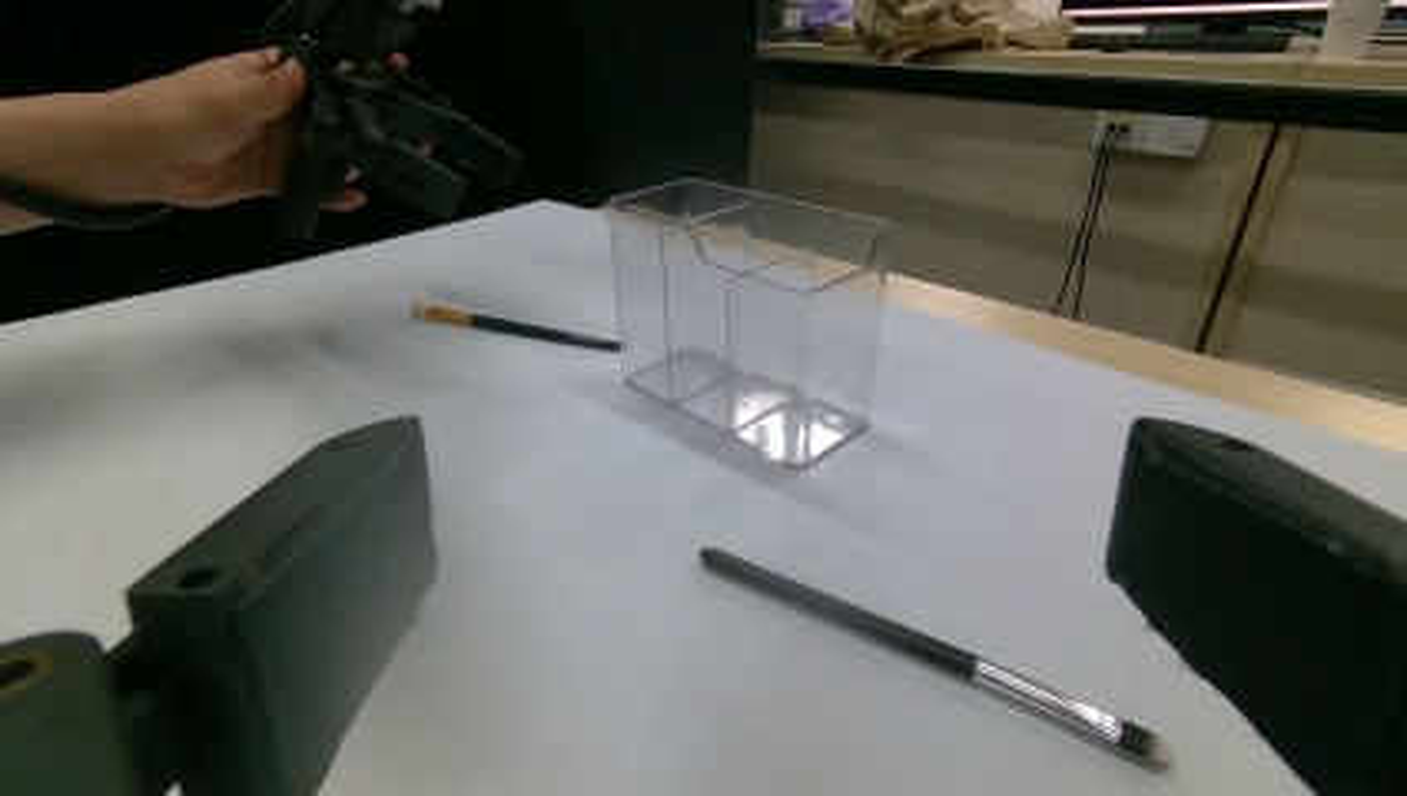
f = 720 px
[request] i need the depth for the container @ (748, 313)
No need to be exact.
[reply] 304 millimetres
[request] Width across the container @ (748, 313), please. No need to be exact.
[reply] 132 millimetres
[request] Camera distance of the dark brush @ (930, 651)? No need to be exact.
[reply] 227 millimetres
